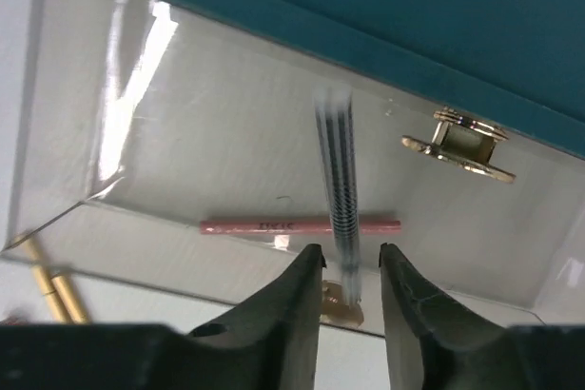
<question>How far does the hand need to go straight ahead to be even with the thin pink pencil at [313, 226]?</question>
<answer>About 79 mm.</answer>
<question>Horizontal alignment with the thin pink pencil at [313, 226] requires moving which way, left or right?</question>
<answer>Left.</answer>
